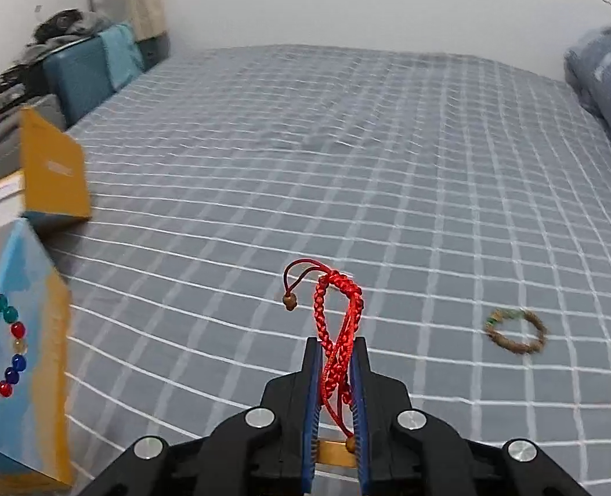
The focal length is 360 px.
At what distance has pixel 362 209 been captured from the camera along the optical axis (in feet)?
1.501

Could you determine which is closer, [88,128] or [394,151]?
[394,151]

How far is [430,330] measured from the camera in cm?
29.9

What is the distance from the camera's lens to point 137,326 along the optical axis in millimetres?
320

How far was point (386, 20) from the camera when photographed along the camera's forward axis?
92.6cm

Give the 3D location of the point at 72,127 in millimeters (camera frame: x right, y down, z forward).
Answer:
(-698, -359, 853)

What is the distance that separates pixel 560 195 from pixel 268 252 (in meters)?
0.469

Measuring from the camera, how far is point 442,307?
318 millimetres

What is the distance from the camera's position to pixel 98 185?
57.2cm

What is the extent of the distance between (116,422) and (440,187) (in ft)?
1.643

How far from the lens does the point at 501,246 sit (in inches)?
15.12

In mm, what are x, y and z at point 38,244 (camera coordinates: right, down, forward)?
(-281, -7, 297)

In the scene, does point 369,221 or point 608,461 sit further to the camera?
point 369,221

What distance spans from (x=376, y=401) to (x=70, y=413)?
0.310 meters

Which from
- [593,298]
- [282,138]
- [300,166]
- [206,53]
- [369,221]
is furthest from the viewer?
[206,53]

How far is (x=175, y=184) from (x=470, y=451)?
0.561 metres

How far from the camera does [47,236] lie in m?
0.446

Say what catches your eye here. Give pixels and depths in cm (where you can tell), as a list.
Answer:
- brown wooden bead bracelet [516,331]
- grey checked bedsheet [388,163]: 55.9 cm
- yellow box [54,174]: 36.2 cm
- red braided cord bracelet [336,343]
